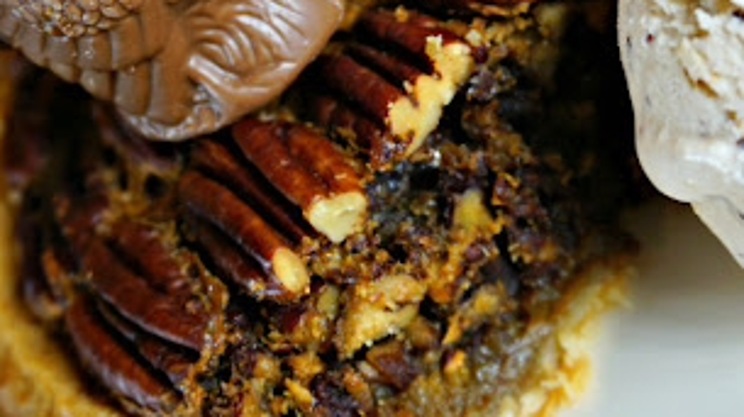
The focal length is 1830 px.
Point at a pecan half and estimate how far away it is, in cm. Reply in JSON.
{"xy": [123, 303], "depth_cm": 18.3}
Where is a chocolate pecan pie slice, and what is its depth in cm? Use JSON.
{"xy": [354, 174], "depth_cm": 17.7}
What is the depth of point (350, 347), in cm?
18.2
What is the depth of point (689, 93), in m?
0.17
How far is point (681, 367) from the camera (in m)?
0.20
